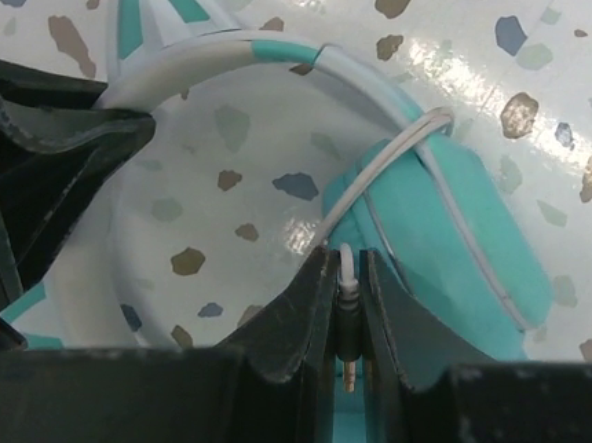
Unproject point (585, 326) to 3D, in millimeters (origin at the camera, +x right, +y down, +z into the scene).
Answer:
(124, 45, 222)

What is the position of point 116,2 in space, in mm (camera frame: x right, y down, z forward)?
(-62, -76, 189)

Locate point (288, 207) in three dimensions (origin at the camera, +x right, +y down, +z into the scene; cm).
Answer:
(-0.3, -0.6, 23.7)

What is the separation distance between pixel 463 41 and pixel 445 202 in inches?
3.29

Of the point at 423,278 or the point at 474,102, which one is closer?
the point at 423,278

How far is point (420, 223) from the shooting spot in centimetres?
16.6

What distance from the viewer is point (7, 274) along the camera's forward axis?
0.15 m

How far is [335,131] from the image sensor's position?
8.93 inches

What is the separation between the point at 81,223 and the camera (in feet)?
0.75

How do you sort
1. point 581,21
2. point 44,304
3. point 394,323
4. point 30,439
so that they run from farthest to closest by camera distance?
point 44,304
point 581,21
point 394,323
point 30,439

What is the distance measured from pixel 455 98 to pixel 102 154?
13.7cm

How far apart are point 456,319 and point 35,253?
12.9 centimetres

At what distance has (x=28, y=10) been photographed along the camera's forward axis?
0.793 feet

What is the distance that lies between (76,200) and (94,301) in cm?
5.9

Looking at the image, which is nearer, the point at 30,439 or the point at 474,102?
the point at 30,439

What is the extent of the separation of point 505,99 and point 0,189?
0.18m

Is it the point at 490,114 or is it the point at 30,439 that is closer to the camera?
the point at 30,439

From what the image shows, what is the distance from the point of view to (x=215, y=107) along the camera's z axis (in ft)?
0.77

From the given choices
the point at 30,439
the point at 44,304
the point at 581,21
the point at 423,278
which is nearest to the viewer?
the point at 30,439

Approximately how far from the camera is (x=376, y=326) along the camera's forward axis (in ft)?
0.29

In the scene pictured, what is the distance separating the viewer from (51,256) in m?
0.19

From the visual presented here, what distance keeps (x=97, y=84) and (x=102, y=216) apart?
2.54 inches

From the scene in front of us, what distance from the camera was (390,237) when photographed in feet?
0.55
